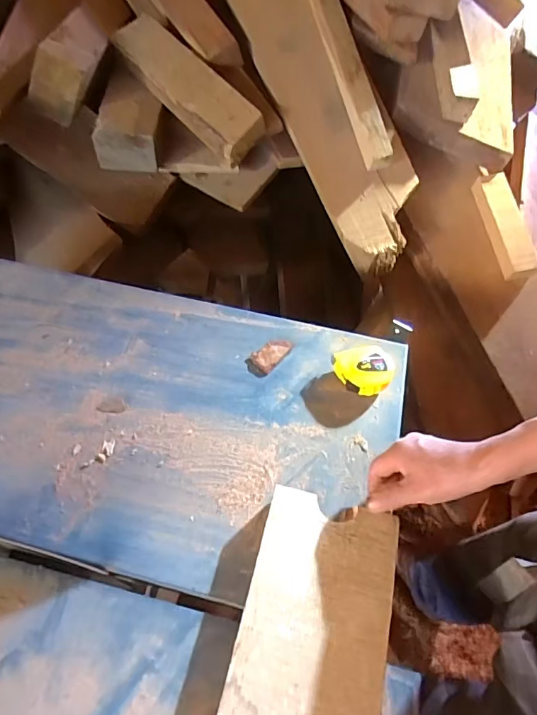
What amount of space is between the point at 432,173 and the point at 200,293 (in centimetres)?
60.1

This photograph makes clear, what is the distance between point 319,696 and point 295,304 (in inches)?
46.26

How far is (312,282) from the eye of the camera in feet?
4.773

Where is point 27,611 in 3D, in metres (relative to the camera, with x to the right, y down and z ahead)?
(-0.261, 0.277, 0.513)

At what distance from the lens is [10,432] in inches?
24.75

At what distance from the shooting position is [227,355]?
27.47 inches

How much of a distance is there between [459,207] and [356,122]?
303 mm

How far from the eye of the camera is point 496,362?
0.854m

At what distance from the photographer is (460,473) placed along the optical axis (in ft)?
1.535

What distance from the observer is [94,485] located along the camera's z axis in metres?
0.591

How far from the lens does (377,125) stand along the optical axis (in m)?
0.870

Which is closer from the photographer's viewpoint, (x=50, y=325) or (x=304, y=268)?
(x=50, y=325)

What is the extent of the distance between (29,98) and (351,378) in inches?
35.82

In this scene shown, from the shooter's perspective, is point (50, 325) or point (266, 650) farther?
point (50, 325)

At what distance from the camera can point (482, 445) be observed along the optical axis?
469 millimetres

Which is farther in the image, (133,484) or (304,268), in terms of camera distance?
(304,268)

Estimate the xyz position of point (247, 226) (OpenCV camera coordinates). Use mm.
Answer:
(-59, -371, 1334)

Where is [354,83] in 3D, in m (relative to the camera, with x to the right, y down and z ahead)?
(0.164, -0.525, 0.902)

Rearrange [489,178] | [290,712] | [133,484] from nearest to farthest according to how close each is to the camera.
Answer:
[290,712]
[133,484]
[489,178]

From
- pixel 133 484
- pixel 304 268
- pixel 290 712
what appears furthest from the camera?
pixel 304 268

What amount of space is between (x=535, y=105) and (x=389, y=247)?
0.855 meters

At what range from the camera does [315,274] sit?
1.439 metres

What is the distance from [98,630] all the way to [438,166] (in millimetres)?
975
